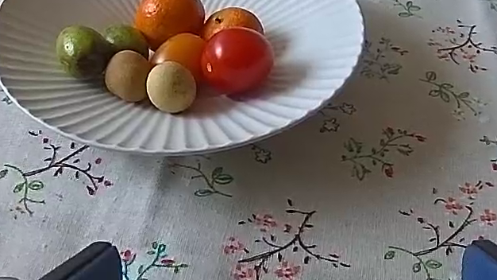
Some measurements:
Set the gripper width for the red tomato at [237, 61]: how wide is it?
3.7cm.
